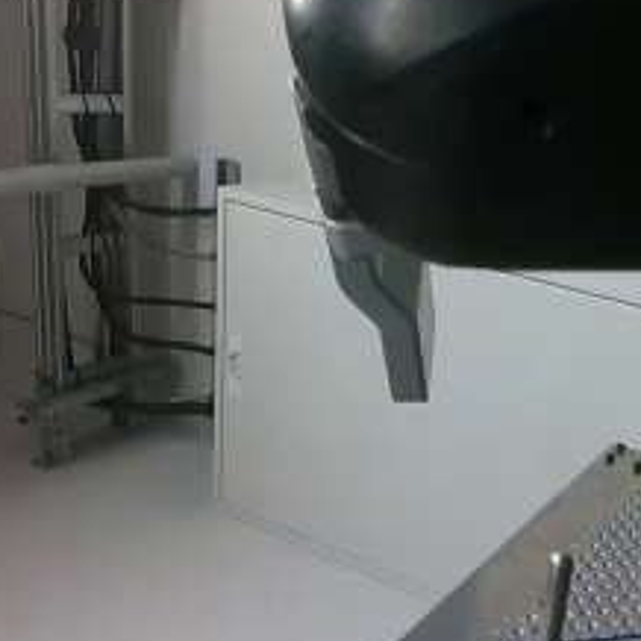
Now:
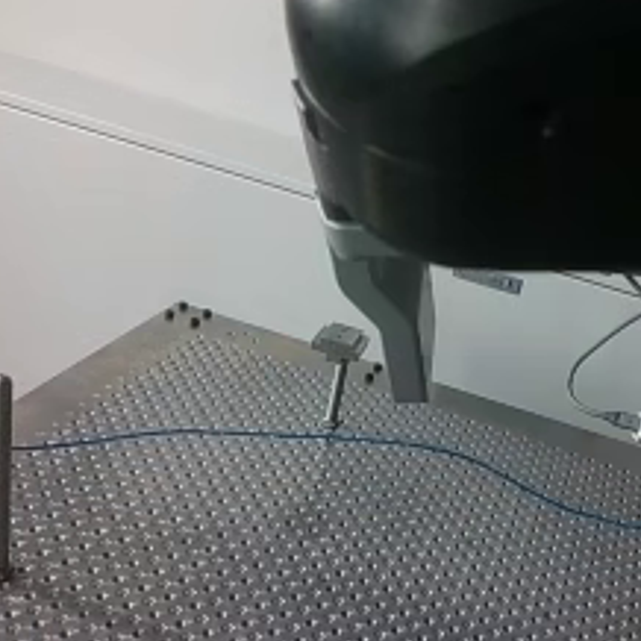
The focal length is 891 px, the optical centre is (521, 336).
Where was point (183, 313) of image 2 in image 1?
[622, 456]
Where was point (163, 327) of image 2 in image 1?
[607, 474]
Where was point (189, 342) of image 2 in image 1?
[640, 492]
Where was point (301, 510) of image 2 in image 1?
out of view
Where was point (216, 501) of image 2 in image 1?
out of view
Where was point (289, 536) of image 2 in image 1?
out of view
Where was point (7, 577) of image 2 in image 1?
out of view
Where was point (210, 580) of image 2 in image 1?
out of view
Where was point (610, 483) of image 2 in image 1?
out of view
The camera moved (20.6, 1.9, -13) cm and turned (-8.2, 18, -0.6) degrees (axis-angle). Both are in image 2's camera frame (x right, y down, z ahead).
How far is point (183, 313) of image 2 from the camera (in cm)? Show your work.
Match in image 1: (622, 456)
Lens distortion: small
With the camera's turn undone = (622, 456) rotated by (8.2, -18, 0.6) degrees = (338, 327)
Parallax in x = 338 - 183 = 155 px
Pixels from centre = 338 - 521 = -183 px
Depth = (focal length × move right - pixels from centre × move ahead) / parallax = (891 × 20.6 - (-183) × (-13)) / 155 = (18354.6 - 2379) / 155 = 15975.6 / 155 = 103.1 cm
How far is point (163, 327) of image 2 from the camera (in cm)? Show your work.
Match in image 1: (607, 474)
Lens distortion: small
With the camera's turn undone = (607, 474) rotated by (8.2, -18, 0.6) degrees = (323, 345)
Parallax in x = 323 - 163 = 160 px
Pixels from centre = 323 - 521 = -198 px
Depth = (focal length × move right - pixels from centre × move ahead) / parallax = (891 × 20.6 - (-198) × (-13)) / 160 = (18354.6 - 2574) / 160 = 15780.6 / 160 = 98.6 cm
